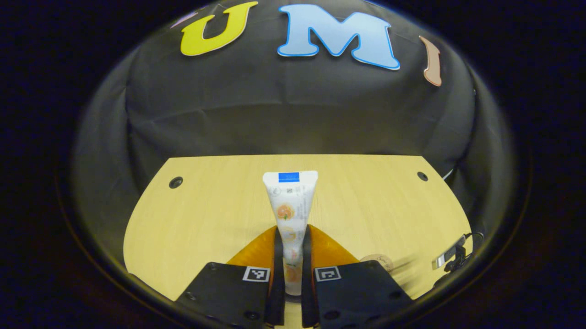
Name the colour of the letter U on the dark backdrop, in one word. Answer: Yellow
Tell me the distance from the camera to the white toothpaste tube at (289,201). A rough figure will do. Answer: 94mm
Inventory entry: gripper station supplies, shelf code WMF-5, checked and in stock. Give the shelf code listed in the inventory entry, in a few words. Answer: Shelf code WMF-5
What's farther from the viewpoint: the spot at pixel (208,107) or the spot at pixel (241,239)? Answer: The spot at pixel (208,107)
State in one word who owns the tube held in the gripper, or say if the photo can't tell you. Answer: Unknown
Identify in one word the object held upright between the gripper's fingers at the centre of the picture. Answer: Tube
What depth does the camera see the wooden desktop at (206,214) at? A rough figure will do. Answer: 305mm
